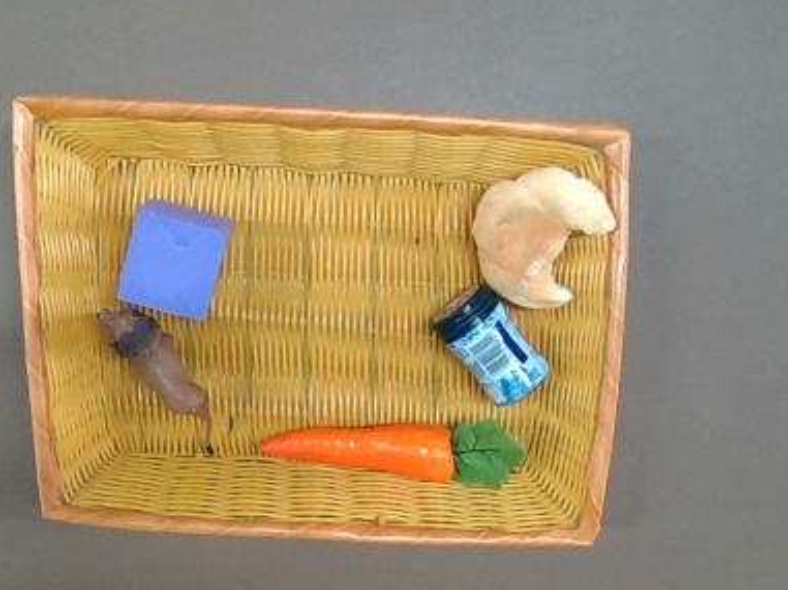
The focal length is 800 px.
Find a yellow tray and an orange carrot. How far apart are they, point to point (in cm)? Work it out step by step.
Yellow tray: pixel (350, 203), depth ~ 57.2 cm
Orange carrot: pixel (404, 448), depth ~ 58.3 cm
Difference across the image ~ 18.0 cm
Depth difference = 58.3 - 57.2 = 1.1 cm
Total distance = sqrt(difference across the image**2 + depth difference**2) = sqrt(18.0**2 + 1.1**2) = 18.0 cm
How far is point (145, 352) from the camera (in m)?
0.536
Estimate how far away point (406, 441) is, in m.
0.585
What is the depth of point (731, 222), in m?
0.579
